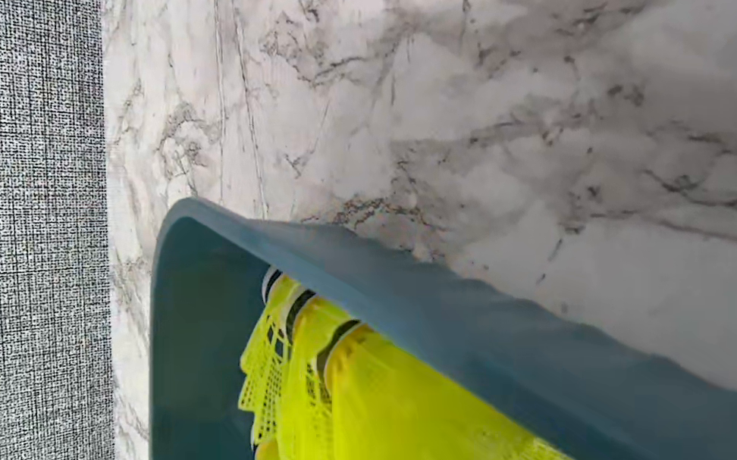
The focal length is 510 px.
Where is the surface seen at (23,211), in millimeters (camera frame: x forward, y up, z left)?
(592, 20, 412)

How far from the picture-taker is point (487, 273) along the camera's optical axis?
0.487ft

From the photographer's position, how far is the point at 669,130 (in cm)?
11.0

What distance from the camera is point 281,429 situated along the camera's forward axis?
0.483ft

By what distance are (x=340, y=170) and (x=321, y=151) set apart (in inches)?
0.65

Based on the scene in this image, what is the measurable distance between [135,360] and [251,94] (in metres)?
0.352

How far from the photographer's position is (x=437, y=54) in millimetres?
163

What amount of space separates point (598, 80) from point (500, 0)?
0.038 meters

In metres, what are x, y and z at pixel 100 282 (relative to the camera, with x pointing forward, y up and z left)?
(0.653, -0.065, 0.353)

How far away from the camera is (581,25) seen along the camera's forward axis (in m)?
0.125

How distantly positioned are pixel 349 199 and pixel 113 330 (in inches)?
19.81

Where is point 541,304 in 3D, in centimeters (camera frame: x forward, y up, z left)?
(13.5, -1.8, -4.5)

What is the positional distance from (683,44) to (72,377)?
2.421ft

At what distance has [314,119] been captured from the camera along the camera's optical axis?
0.727 feet

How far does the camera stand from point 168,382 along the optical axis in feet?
0.657

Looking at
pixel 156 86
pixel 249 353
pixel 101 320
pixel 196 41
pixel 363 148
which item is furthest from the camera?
pixel 101 320

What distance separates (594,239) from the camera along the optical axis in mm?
123

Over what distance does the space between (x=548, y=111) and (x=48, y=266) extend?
0.659 meters

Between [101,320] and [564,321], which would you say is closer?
[564,321]

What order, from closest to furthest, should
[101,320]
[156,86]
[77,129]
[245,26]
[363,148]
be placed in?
1. [363,148]
2. [245,26]
3. [156,86]
4. [77,129]
5. [101,320]

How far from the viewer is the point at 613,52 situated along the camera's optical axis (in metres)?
0.119

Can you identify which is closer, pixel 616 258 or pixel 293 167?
pixel 616 258

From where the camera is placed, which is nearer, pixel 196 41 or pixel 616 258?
pixel 616 258
